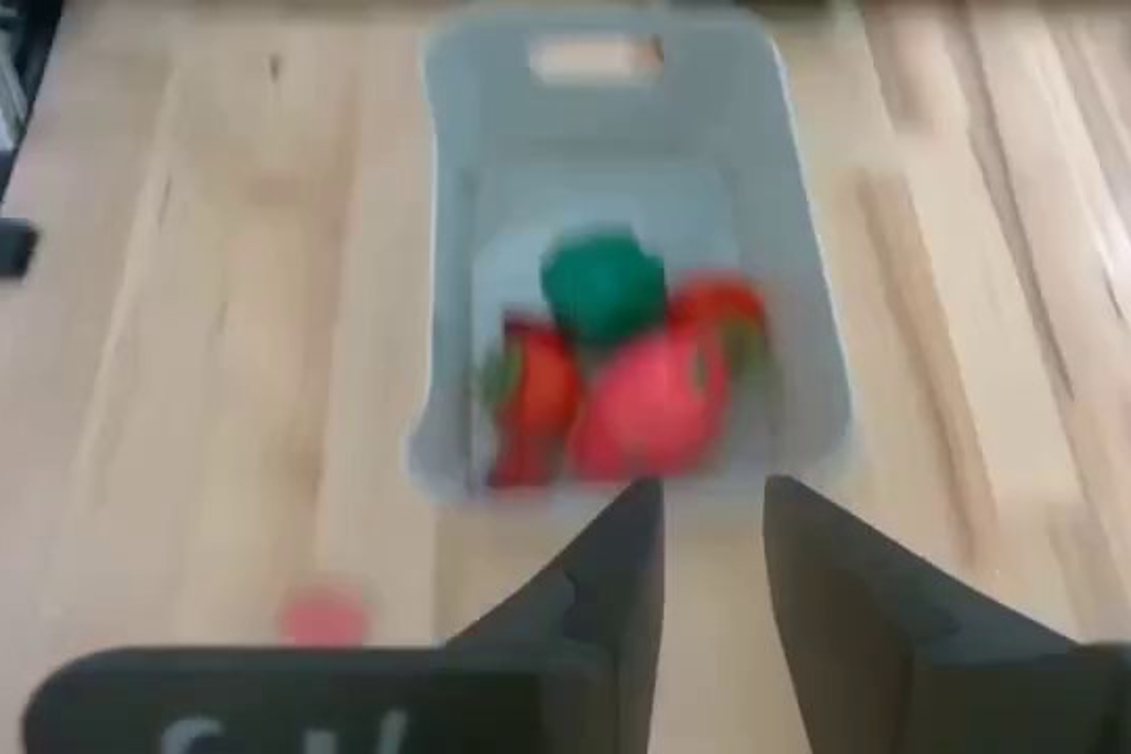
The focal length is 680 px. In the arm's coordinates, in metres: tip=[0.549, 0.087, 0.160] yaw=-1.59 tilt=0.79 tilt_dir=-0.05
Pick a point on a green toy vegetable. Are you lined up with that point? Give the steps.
Green toy vegetable: pixel (606, 292)
Where the gripper would land if lowered straight down: (672, 607)
Offset right in the image ≈ -0.027 m
Offset up in the image ≈ 0.108 m
Image right, in the arm's axes = (cos(yaw), sin(yaw)) = (cos(-1.59), sin(-1.59)) = (-0.019, -1.000)
Image up, in the arm's axes = (-sin(yaw), cos(yaw)) = (1.000, -0.019)
Move = offset right * image right + offset up * image up = -0.027 * (-0.019, -1.000) + 0.108 * (1.000, -0.019) = (0.109, 0.025) m
Target = tip + move = (0.549, 0.087) + (0.109, 0.025) = (0.658, 0.112) m
Distance to move = sqrt(0.109^2 + 0.025^2) = 0.112 m
Lined up (within 0.02 m)? 0.112 >= 0.02, so no
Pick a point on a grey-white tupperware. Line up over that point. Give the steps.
Grey-white tupperware: pixel (652, 153)
Where the gripper would land if lowered straight down: (672, 607)
Offset right in the image ≈ -0.010 m
Offset up in the image ≈ 0.213 m
Image right, in the arm's axes = (cos(yaw), sin(yaw)) = (cos(-1.59), sin(-1.59)) = (-0.019, -1.000)
Image up, in the arm's axes = (-sin(yaw), cos(yaw)) = (1.000, -0.019)
Move = offset right * image right + offset up * image up = -0.010 * (-0.019, -1.000) + 0.213 * (1.000, -0.019) = (0.213, 0.006) m
Target = tip + move = (0.549, 0.087) + (0.213, 0.006) = (0.762, 0.093) m
Distance to move = sqrt(0.213^2 + 0.006^2) = 0.213 m
Already lined up (within 0.02 m)? 0.213 >= 0.02, so no
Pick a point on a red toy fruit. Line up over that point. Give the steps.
Red toy fruit: pixel (648, 428)
Where the gripper would land if lowered straight down: (672, 607)
Offset right in the image ≈ -0.011 m
Offset up in the image ≈ 0.055 m
Image right, in the arm's axes = (cos(yaw), sin(yaw)) = (cos(-1.59), sin(-1.59)) = (-0.019, -1.000)
Image up, in the arm's axes = (-sin(yaw), cos(yaw)) = (1.000, -0.019)
Move = offset right * image right + offset up * image up = -0.011 * (-0.019, -1.000) + 0.055 * (1.000, -0.019) = (0.055, 0.010) m
Target = tip + move = (0.549, 0.087) + (0.055, 0.010) = (0.604, 0.097) m
Distance to move = sqrt(0.055^2 + 0.010^2) = 0.056 m
Already lined up (within 0.02 m)? 0.056 >= 0.02, so no
